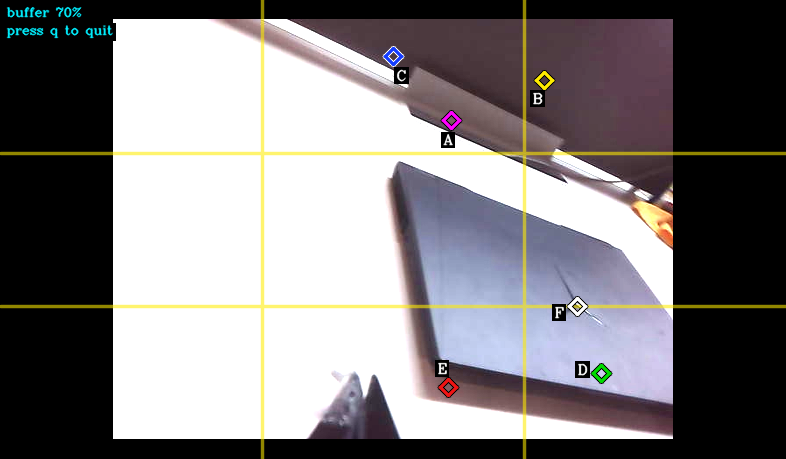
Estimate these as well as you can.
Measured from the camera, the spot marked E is 27.7 cm away.
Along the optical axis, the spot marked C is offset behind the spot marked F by 31.8 cm.
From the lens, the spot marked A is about 75.8 cm away.
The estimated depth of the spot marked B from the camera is 78.9 cm.
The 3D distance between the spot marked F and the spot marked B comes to 54.9 cm.
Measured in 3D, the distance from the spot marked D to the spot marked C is 60.7 cm.
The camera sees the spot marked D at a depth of 33.5 cm.
